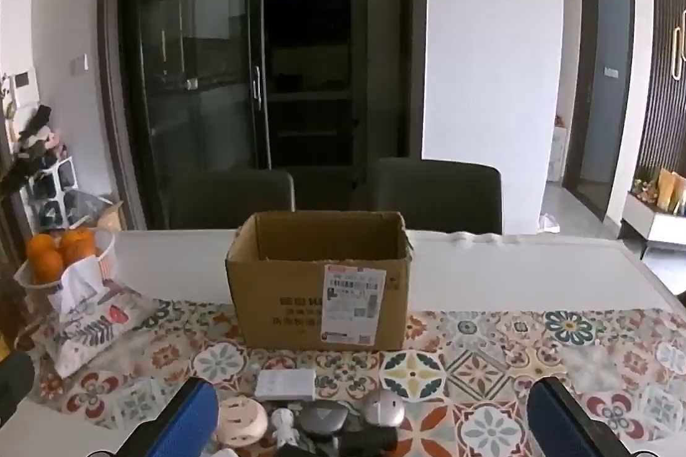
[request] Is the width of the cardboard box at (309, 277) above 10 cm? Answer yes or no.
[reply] Yes.
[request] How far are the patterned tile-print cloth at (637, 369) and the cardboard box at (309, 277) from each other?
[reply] 51.7 cm.
